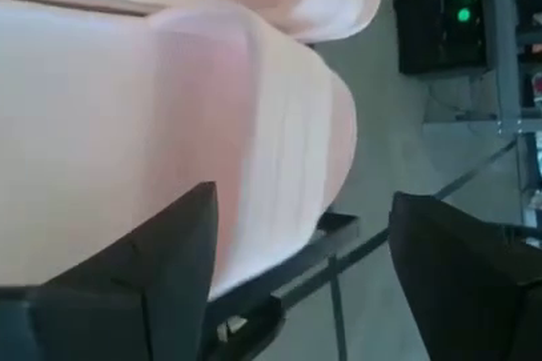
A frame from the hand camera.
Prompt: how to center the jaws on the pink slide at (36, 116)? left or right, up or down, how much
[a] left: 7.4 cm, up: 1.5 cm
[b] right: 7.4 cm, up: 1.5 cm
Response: a

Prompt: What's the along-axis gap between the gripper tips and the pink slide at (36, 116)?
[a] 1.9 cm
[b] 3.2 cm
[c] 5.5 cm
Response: a

